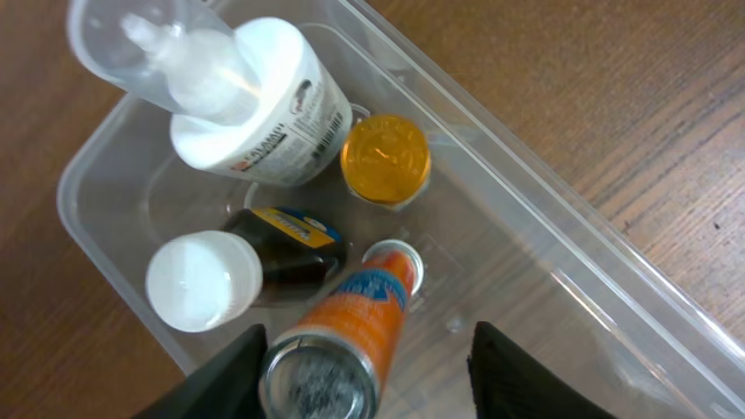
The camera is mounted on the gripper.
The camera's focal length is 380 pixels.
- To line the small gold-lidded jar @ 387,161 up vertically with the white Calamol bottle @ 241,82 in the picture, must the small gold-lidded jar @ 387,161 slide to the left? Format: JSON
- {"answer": "yes"}
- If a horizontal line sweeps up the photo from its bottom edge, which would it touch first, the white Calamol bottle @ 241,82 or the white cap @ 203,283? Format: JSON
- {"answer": "the white cap"}
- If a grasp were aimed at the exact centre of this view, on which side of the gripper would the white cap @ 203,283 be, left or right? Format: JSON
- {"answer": "left"}
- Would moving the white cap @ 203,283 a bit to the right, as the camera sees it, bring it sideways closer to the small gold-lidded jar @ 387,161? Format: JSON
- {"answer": "yes"}
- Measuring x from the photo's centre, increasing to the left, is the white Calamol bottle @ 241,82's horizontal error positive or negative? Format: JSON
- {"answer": "positive"}
